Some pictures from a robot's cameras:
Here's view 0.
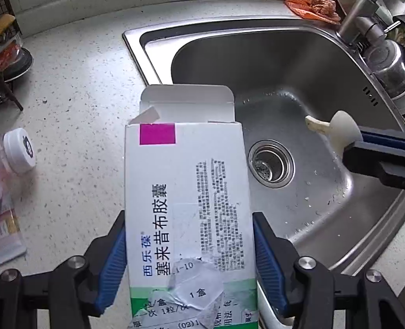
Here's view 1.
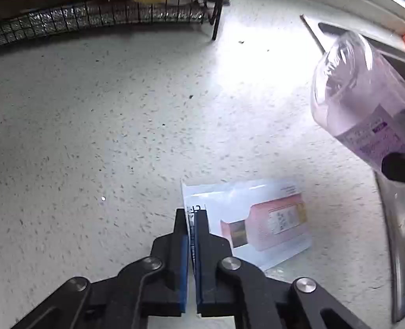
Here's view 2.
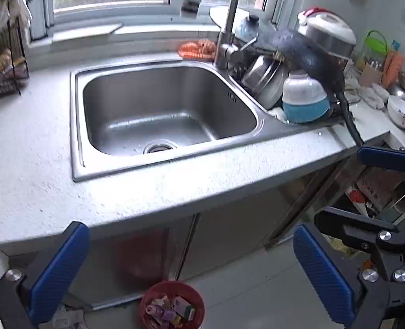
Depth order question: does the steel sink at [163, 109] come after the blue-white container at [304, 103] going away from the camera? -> yes
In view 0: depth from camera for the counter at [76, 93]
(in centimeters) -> ~23.0 centimetres
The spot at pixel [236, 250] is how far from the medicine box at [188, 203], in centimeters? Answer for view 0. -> ~2.9 centimetres
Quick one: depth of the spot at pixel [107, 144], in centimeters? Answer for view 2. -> ~65.7 centimetres
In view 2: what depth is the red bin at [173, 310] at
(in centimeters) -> ~80.2 centimetres
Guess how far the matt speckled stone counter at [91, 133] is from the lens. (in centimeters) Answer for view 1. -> ~17.2 centimetres
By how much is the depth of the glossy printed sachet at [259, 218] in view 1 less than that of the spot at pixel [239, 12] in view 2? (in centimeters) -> 59.7 centimetres
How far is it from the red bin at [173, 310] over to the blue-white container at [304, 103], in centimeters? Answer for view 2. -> ~83.5 centimetres
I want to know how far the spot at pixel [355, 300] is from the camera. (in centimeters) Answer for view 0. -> ~6.3 centimetres
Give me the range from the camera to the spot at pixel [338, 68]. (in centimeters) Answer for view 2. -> ~53.5 centimetres
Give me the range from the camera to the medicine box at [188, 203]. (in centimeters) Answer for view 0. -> ~10.0 centimetres
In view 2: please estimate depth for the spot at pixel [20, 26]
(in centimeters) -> ~42.6 centimetres
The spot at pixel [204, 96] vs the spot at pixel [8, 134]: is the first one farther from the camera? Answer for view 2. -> yes
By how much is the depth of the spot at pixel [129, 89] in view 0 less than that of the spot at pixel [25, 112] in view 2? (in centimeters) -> 19.3 centimetres
